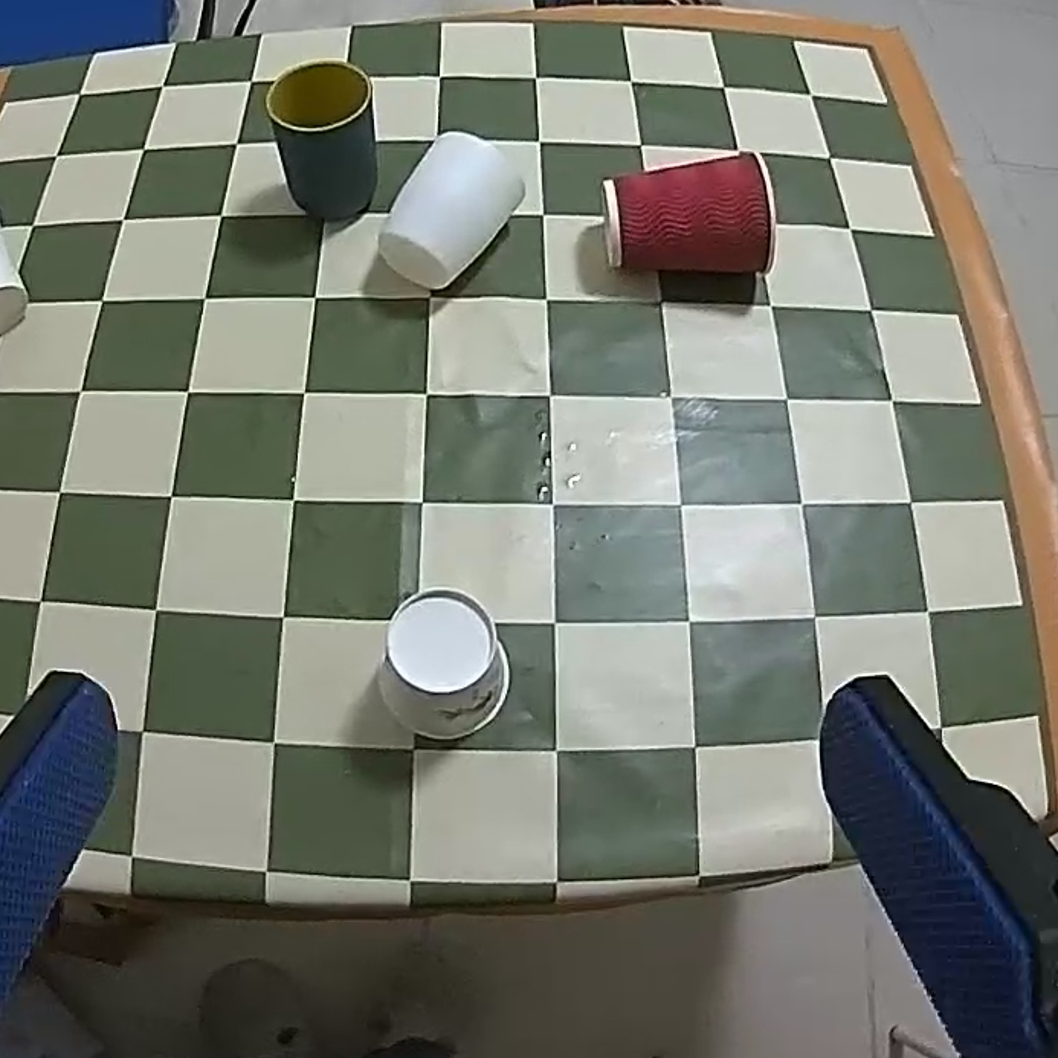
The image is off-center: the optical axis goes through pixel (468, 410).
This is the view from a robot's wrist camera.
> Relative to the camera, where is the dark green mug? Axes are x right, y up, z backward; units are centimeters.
(-9.1, 18.4, -61.5)
